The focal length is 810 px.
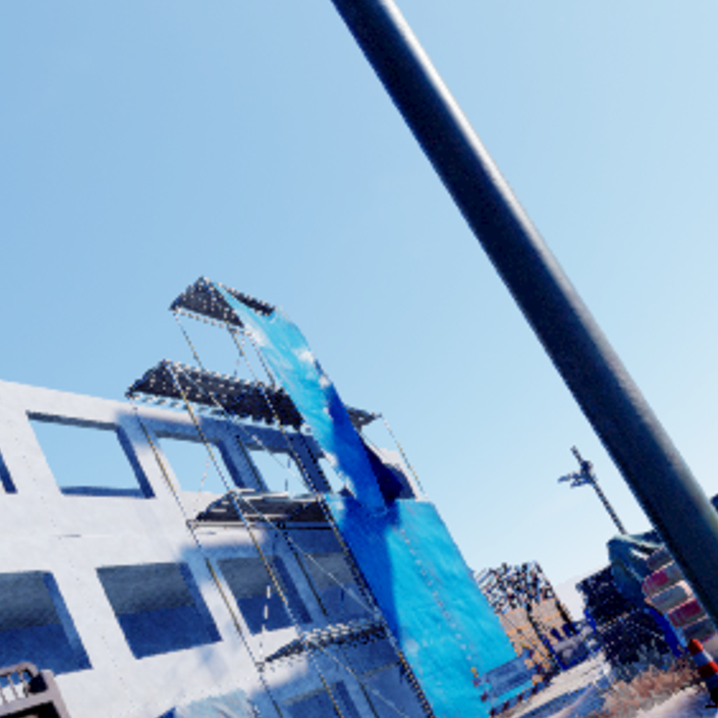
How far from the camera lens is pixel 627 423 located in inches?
180

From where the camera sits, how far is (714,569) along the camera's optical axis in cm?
418

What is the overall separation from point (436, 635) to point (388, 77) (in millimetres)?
20605

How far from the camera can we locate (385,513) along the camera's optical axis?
25.1 metres

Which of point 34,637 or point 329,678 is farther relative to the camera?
point 329,678

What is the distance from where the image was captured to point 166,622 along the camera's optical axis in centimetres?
2350

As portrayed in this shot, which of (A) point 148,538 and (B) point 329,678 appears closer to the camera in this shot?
(A) point 148,538

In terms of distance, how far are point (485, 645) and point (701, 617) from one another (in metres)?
19.8

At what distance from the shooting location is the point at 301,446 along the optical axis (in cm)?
2859

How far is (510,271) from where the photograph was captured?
16.8ft

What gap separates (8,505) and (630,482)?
1488 cm

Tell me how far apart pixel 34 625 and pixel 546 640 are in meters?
22.7

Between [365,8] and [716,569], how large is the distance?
13.8 ft

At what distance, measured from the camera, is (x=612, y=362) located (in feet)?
15.6

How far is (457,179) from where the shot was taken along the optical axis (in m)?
5.40

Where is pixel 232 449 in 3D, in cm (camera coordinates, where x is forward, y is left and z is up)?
(2481, 374, -291)

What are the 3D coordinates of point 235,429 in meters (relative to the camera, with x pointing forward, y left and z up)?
(25.73, 3.78, -2.39)

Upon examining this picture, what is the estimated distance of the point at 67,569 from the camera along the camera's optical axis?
16.5m

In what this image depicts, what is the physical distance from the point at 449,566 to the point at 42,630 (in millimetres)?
13576

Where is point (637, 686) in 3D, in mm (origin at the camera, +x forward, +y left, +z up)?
(6466, -2413, -2817)
